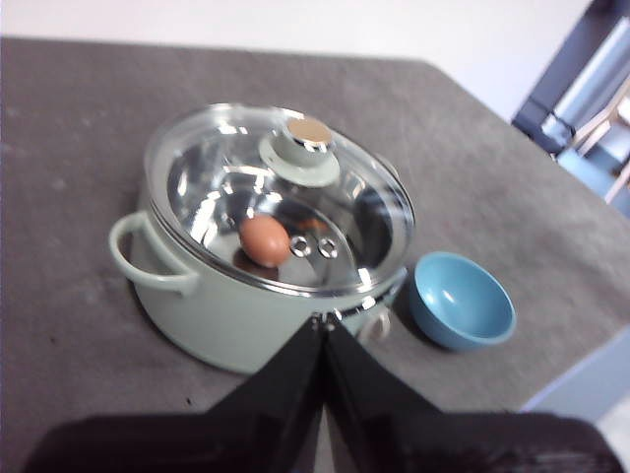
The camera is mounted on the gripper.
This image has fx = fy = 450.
Operator: How far is the steamer from the end effector fingertips, in inches? Return JSON.
Robot: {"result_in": 7.9}
Operator: Is the brown egg still farther away than 20 in along the line the tool tip is pointing? Return JSON.
Robot: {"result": false}
Operator: Distance the end effector must still advance to draw level with the blue plate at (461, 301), in inches? Return JSON.
Robot: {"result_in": 13.9}
Operator: how far left or right do the fingers have to go to be in line with the brown egg
Answer in inches. Return JSON. Count right as positive.
Robot: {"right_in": -2.1}
Operator: is the blue plate left of the jaws
Return JSON.
Robot: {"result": false}
